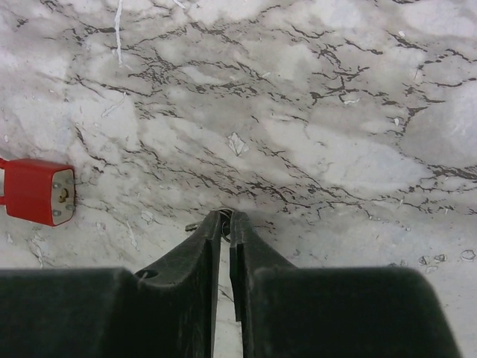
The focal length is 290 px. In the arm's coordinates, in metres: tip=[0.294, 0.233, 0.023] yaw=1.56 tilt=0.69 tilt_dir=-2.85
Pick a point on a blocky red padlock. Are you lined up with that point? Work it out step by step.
Blocky red padlock: pixel (39, 186)
Where the gripper would land if lowered straight down: (230, 211)
Gap right in the picture ≈ -0.101 m
Gap up in the picture ≈ 0.013 m
Picture right, in the arm's axes = (cos(yaw), sin(yaw)) = (cos(1.56), sin(1.56)) = (0.011, 1.000)
Picture up, in the arm's axes = (-sin(yaw), cos(yaw)) = (-1.000, 0.011)
Move = gap right × picture right + gap up × picture up = -0.101 × (0.011, 1.000) + 0.013 × (-1.000, 0.011) = (-0.014, -0.101) m
New position = tip + move = (0.294, 0.233) + (-0.014, -0.101) = (0.280, 0.132) m
Length of the move = √((-0.014)² + (-0.101)²) = 0.102 m
Lined up (within 0.02 m)? 0.102 ≥ 0.02, so no
